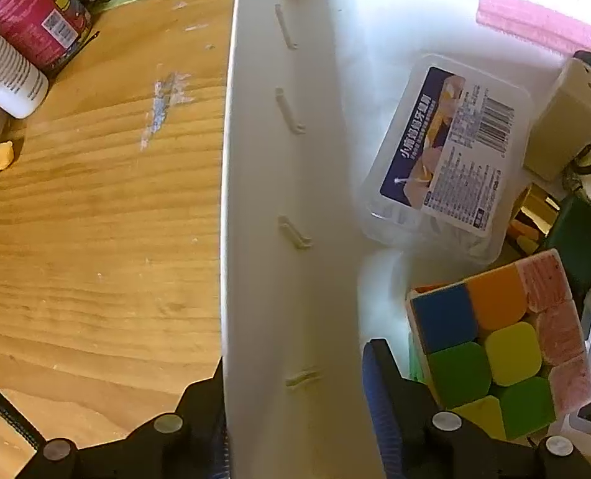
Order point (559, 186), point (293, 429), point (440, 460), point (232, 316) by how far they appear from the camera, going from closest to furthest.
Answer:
point (440, 460) → point (232, 316) → point (293, 429) → point (559, 186)

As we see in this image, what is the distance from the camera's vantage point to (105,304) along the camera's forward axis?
7.37 inches

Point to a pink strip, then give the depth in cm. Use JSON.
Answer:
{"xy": [539, 22], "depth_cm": 16.2}

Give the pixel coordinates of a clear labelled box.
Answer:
(452,156)

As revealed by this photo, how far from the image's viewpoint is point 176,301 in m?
0.180

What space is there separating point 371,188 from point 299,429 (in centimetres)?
9.7

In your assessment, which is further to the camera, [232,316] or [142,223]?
[142,223]

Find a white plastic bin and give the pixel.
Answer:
(241, 149)

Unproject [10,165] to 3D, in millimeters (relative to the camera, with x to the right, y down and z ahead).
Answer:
(-222, -59, 232)

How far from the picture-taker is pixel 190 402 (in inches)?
3.30

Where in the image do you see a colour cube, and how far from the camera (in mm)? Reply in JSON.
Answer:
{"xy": [496, 348], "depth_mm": 99}

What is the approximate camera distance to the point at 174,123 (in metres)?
0.208

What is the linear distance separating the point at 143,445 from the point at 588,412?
0.512ft

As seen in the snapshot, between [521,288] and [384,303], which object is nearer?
[521,288]

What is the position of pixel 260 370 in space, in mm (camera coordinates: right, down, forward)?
(-10, 36, 102)

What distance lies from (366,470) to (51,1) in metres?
0.361

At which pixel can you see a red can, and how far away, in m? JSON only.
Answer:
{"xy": [30, 13], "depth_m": 0.192}

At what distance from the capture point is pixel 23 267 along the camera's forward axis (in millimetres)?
205

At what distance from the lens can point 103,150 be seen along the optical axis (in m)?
0.214

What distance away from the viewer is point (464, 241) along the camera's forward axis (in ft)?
0.428

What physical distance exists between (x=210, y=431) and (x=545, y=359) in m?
0.098

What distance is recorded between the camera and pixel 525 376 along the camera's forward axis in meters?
0.095
